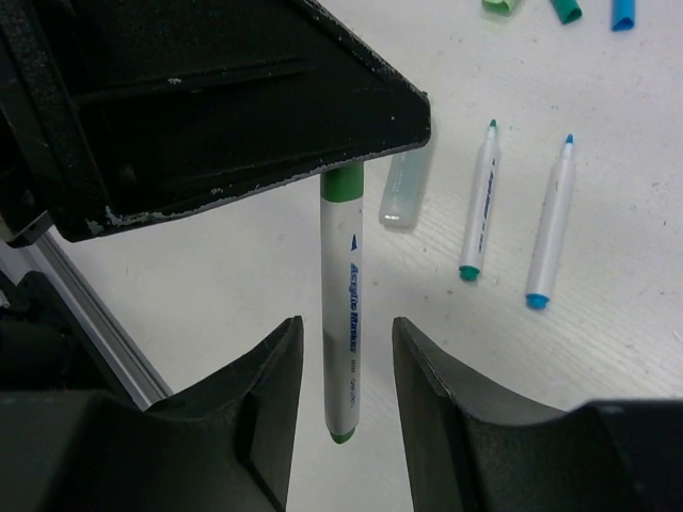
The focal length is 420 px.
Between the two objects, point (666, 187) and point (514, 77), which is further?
point (514, 77)

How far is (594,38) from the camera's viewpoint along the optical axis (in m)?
0.277

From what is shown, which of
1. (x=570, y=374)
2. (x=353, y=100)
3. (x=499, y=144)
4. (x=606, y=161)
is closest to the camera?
(x=353, y=100)

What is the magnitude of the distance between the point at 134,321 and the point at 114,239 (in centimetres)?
8.8

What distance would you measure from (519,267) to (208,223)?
0.246 metres

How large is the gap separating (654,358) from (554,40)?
0.217m

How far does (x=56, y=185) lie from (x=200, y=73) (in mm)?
33

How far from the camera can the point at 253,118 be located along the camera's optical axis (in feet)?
0.293

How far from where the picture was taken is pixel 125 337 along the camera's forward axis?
0.355m

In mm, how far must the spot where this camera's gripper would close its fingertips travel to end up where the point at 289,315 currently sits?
162

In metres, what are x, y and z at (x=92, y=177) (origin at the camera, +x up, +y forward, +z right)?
(0.014, 0.070, -0.044)

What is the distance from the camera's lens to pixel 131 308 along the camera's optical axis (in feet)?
1.184

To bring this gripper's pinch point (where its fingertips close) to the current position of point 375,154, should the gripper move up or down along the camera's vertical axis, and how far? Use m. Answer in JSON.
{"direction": "up", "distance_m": 0.045}

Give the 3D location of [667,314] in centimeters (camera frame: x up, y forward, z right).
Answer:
(-2.8, 22.3, 17.1)

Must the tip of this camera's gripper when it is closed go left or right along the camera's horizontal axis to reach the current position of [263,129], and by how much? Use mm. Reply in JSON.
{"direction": "left", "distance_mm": 17}

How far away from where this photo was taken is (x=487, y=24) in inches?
12.17

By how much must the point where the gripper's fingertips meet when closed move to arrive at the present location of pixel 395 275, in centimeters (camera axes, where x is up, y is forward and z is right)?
(0.9, 13.4, 3.2)

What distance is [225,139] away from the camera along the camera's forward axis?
0.088 meters

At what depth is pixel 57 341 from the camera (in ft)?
1.129

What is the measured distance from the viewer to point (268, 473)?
0.087 metres

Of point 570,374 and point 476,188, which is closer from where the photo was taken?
point 570,374

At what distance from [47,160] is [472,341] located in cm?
23.4

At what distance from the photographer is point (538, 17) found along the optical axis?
0.296m

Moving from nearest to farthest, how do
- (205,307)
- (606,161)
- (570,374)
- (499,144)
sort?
(570,374) < (606,161) < (499,144) < (205,307)

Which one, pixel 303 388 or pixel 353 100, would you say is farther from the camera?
pixel 303 388

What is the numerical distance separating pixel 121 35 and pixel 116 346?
1.102 feet

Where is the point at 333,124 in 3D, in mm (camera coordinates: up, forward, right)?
(32, 97, -4)
